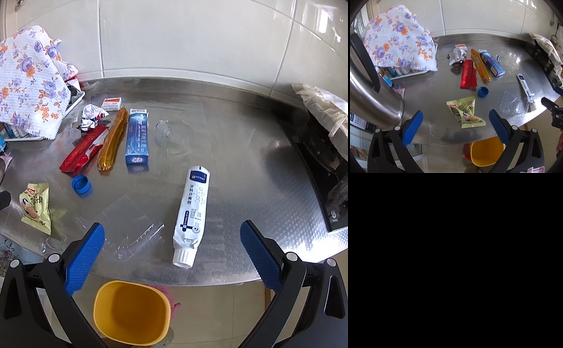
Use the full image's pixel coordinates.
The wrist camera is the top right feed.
What is the direct line distance between the orange sausage stick @ (480, 66) and the steel counter @ (432, 93)? 19.3 cm.
Would you mind estimating how wide the blue bottle cap @ (482, 92) is? 3.3 cm.
